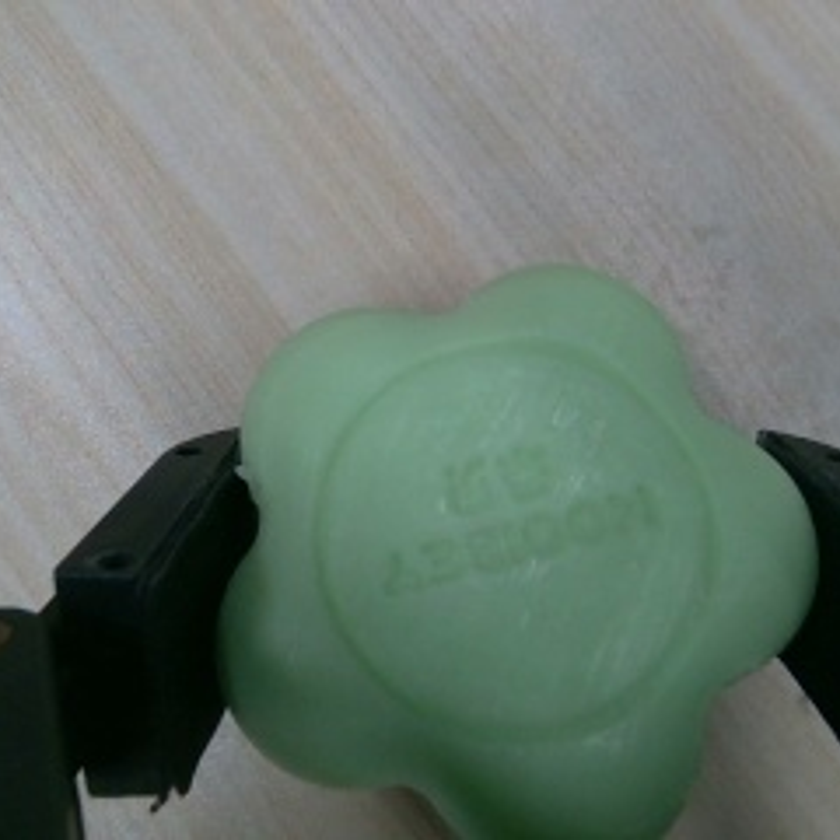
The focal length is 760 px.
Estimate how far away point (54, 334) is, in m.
0.114
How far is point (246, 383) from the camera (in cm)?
11.5
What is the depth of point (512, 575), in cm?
6.8
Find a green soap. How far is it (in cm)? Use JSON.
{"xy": [526, 568], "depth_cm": 6.8}
